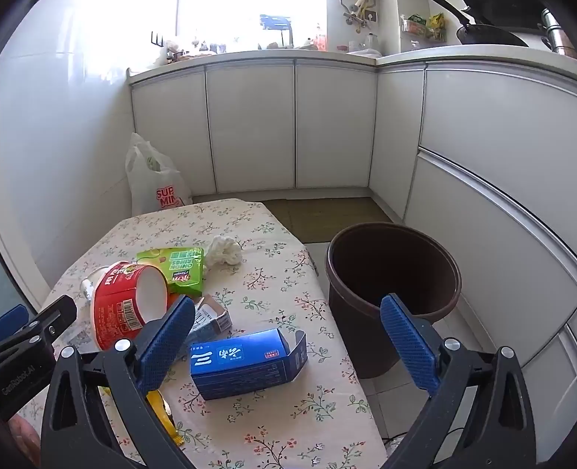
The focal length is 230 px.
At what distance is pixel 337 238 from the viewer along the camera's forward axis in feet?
1.403

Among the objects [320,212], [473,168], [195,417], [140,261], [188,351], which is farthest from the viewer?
[320,212]

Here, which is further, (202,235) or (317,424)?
(202,235)

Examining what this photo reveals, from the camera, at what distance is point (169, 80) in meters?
0.769

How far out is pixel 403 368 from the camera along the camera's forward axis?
44.9 centimetres

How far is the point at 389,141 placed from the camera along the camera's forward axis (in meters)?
0.883

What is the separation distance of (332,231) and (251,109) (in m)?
0.657

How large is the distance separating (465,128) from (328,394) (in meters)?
0.684

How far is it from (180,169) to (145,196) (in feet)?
0.829

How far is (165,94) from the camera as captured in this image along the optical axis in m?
0.803

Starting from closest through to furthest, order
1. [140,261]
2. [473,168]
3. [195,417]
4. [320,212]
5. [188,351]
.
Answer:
[195,417], [188,351], [140,261], [473,168], [320,212]

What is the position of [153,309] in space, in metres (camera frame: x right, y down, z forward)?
(-0.167, 0.093, 0.236)

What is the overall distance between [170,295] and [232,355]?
0.161 metres

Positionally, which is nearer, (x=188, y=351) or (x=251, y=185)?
(x=188, y=351)

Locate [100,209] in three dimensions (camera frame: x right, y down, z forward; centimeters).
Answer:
(-73.2, -9.7, 66.4)

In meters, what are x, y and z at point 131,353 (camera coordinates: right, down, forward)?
(-0.056, 0.042, 0.059)

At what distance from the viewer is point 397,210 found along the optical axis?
0.898 m

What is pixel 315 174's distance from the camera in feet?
3.678

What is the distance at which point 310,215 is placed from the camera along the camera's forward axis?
1.083 metres

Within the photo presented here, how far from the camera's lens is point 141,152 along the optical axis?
2.648 ft

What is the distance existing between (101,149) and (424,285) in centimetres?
115.8

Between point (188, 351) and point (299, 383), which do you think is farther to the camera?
point (188, 351)

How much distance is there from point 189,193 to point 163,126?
368 mm
